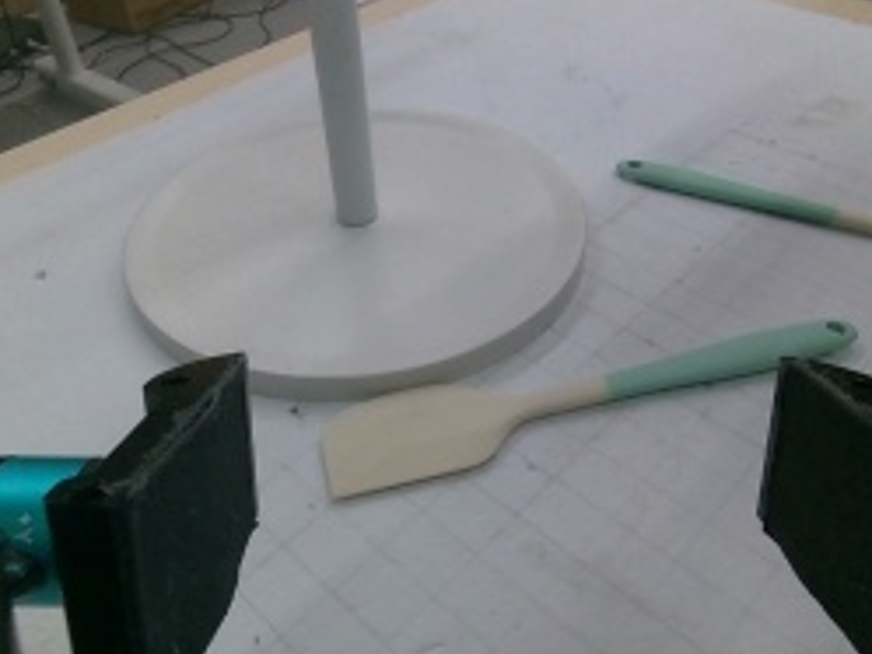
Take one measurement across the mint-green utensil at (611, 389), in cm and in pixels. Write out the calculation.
Actual span ≈ 20.6 cm
Opposite edges: (322, 456), (854, 334)
Span in pixels = √((854 - 322)² + (456 - 334)²) = 546 px
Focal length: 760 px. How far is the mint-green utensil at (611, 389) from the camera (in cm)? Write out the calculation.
Distance from the camera = focal length · actual span / span in pixels = 760 · 20.6 / 546 = 28.7 cm
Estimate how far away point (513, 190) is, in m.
0.360
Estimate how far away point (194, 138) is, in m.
0.431
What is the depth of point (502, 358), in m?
0.296
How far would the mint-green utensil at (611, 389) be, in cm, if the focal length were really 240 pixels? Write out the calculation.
Distance from the camera = focal length · actual span / span in pixels = 240 · 20.6 / 546 = 9.1 cm
